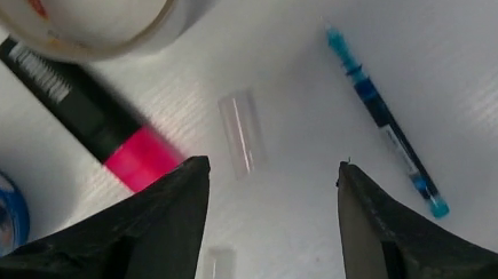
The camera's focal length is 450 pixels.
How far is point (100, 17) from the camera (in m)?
0.22
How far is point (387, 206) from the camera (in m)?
0.10
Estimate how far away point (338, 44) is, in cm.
22.2
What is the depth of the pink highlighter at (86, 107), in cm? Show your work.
True span ≈ 2.6 cm
Endpoints: (67, 130), (104, 89)
Span in the image = √((104 - 67)² + (130 - 89)²) = 55 px
Distance = focal length × true span / span in the image = 450 × 2.6 / 55 = 21.3 cm
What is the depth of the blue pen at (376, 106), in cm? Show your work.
True span ≈ 11.6 cm
Endpoints: (327, 28), (444, 215)
Span in the image = √((444 - 327)² + (215 - 28)²) = 221 px
Distance = focal length × true span / span in the image = 450 × 11.6 / 221 = 23.6 cm
